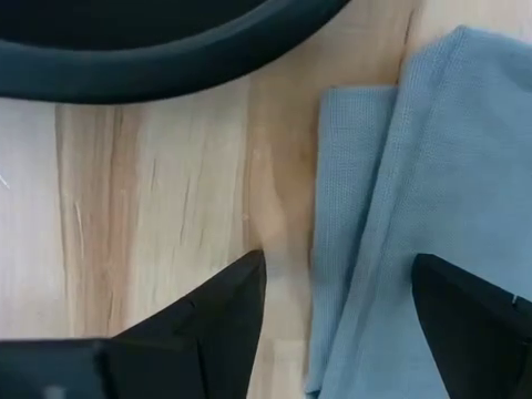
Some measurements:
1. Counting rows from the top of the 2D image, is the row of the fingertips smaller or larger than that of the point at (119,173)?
Larger
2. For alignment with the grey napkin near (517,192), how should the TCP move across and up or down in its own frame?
Right 0.053 meters; up 0.022 meters
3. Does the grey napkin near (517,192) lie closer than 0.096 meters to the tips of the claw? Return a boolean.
True
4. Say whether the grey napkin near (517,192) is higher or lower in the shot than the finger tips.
Higher
